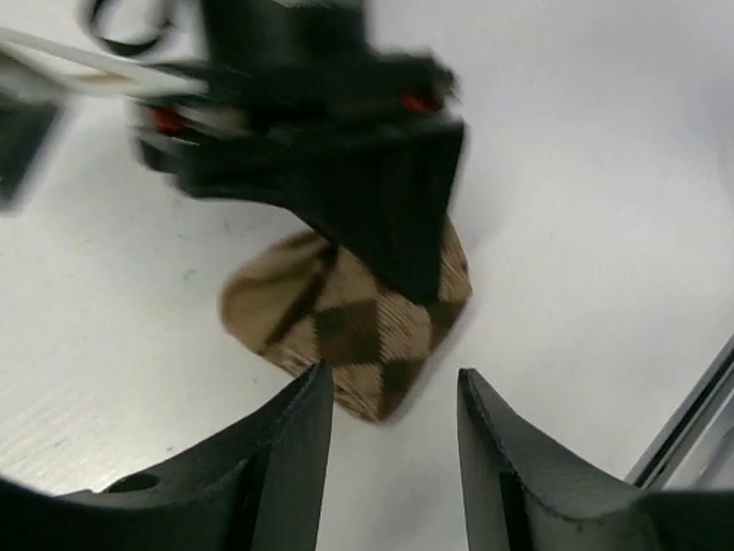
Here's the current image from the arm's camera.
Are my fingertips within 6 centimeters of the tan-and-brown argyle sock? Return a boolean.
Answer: false
